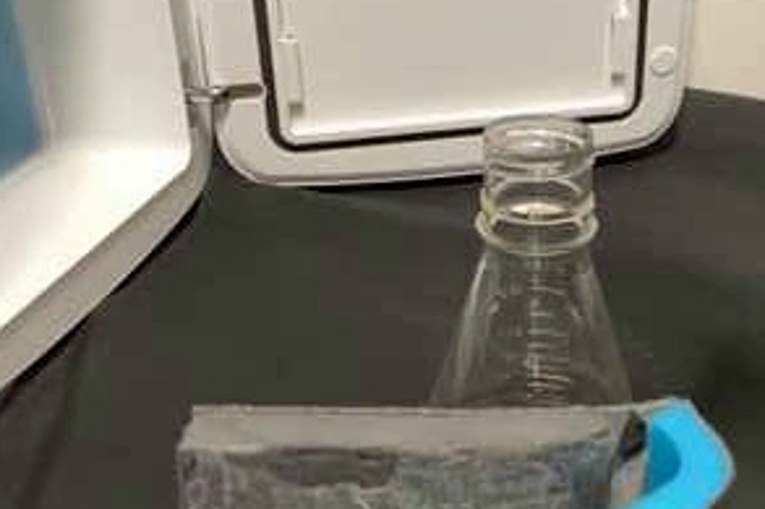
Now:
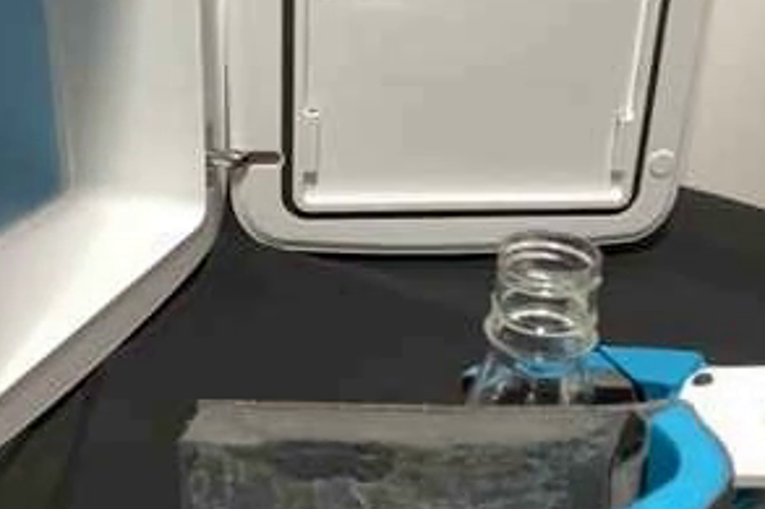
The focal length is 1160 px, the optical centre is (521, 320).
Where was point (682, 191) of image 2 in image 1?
[689, 92]
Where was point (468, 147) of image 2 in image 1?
[457, 62]
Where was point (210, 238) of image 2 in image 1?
[200, 179]
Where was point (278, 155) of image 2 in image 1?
[259, 87]
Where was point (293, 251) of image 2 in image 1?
[287, 187]
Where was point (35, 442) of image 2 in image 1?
[22, 397]
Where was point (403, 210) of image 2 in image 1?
[396, 135]
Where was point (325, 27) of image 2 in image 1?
out of view
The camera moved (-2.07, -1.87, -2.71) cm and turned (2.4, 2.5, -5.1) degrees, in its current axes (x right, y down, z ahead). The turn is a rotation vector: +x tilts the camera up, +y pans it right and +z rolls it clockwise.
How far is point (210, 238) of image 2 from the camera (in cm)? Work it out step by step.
Same point in image 1: (200, 179)
Lens distortion: small
With the camera's turn undone = (200, 179) rotated by (-2.4, -2.5, 5.1) degrees = (158, 196)
Disparity in x = 158 - 210 = -52 px
Pixels from centre = 158 - 521 = -363 px
Depth = (focal length * move right - pixels from centre * move ahead) / disparity = (1160 * (-2.07) - (-363) * (-2.71)) / (-52) = (-2401.2 - 983.73) / (-52) = -3384.93 / (-52) = 65.1 cm
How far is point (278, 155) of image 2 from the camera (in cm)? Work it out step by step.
Same point in image 1: (259, 87)
Lens distortion: small
With the camera's turn undone = (259, 87) rotated by (-2.4, -2.5, 5.1) degrees = (227, 110)
Disparity in x = 227 - 278 = -51 px
Pixels from centre = 227 - 521 = -294 px
Depth = (focal length * move right - pixels from centre * move ahead) / disparity = (1160 * (-2.07) - (-294) * (-2.71)) / (-51) = (-2401.2 - 796.74) / (-51) = -3197.94 / (-51) = 62.7 cm
